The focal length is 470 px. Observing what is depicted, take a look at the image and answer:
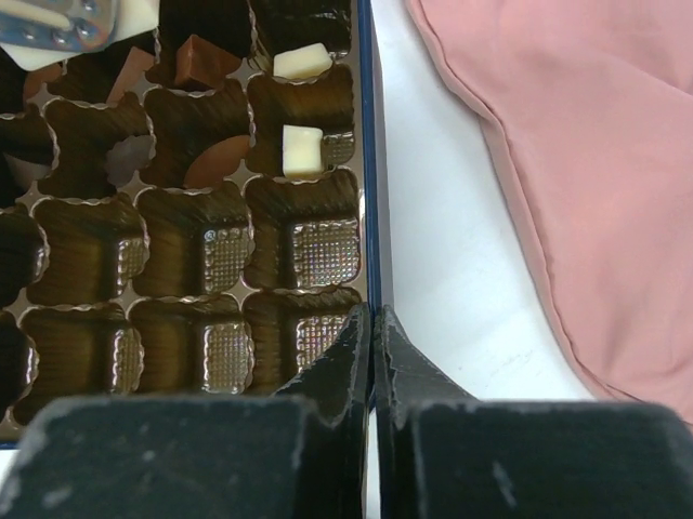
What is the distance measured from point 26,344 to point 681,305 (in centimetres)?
35.6

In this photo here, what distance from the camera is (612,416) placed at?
3.2 centimetres

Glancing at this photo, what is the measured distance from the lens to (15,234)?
205mm

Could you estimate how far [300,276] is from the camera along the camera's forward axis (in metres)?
0.204

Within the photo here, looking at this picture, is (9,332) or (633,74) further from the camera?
(633,74)

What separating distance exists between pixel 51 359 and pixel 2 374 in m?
0.018

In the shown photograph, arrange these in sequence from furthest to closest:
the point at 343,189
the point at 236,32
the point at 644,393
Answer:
the point at 644,393 > the point at 236,32 > the point at 343,189

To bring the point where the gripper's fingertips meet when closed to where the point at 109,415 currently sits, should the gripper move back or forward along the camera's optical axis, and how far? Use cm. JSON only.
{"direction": "back", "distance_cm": 11.5}

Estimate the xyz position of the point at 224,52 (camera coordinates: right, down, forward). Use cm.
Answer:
(-5.3, -9.1, 20.8)

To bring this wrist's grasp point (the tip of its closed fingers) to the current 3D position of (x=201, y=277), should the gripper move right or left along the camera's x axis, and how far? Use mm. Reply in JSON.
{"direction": "left", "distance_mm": 73}

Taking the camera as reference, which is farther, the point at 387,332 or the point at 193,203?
the point at 193,203

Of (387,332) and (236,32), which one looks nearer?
(387,332)

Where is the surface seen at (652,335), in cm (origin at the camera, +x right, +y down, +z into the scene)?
(19.5, 4.9, 28.4)

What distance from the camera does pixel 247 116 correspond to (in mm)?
204

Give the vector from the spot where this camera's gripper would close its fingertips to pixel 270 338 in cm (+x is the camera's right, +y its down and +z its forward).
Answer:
(-3.9, 1.5, 4.4)

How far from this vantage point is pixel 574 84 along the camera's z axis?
305 mm

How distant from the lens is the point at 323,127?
20.6 cm

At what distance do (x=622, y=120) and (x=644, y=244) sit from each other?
86mm

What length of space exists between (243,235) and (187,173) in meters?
0.037

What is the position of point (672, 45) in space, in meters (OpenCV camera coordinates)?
(0.223, -0.146, 0.303)

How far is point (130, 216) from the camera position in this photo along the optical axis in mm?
204

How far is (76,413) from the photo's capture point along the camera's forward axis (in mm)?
35

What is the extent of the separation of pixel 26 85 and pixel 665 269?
362mm

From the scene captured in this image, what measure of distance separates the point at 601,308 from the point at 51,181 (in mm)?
312

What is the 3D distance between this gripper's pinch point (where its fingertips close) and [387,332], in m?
0.035

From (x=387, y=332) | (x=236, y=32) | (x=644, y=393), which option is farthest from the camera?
(x=644, y=393)

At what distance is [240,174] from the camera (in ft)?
0.604
